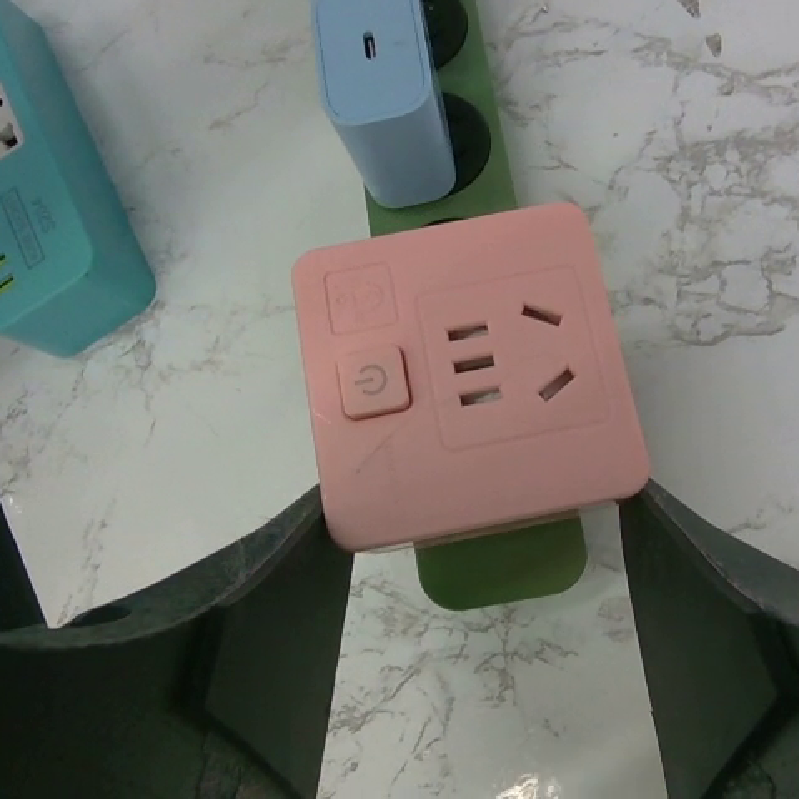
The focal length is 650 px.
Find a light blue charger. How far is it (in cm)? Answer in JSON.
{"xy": [380, 92], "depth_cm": 15.6}
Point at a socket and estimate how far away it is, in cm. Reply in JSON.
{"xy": [473, 403], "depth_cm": 12.2}
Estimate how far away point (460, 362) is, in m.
0.12
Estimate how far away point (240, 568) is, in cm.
9.2
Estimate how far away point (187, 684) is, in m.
0.07
